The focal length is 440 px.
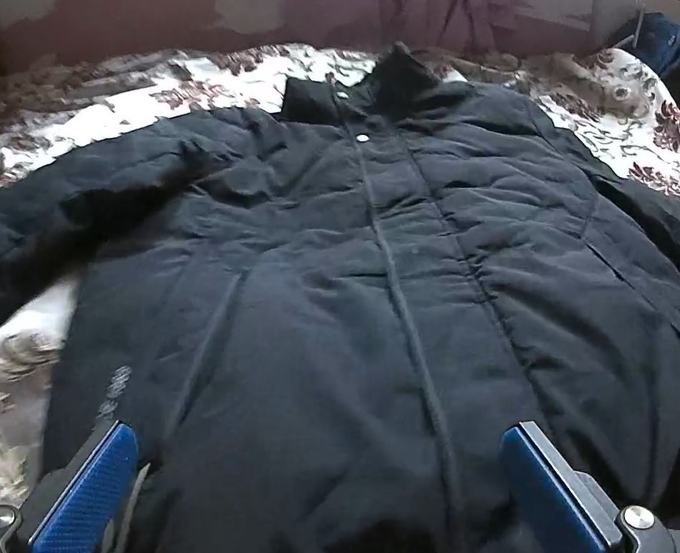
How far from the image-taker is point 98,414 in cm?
21.3

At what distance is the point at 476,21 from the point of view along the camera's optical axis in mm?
1119

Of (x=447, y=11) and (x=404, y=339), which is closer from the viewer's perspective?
(x=404, y=339)

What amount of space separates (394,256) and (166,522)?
25.5cm

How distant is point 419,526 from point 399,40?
130.5 centimetres

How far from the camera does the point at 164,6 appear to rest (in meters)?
1.124

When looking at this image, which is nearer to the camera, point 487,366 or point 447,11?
point 487,366

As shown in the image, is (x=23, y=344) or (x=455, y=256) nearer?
(x=23, y=344)

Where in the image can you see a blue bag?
(658, 40)

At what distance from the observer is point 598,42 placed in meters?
1.162

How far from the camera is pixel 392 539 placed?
0.520 feet

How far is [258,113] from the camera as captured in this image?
1.838 feet

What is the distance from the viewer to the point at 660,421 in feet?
0.654

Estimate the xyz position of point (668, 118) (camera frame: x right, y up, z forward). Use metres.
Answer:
(0.824, 0.401, 0.814)

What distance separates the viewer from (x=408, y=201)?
1.395 feet

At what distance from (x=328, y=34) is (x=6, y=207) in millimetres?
1137

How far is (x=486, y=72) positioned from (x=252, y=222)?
2.877ft

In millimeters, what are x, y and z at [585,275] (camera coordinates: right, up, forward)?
(183, 2, 290)
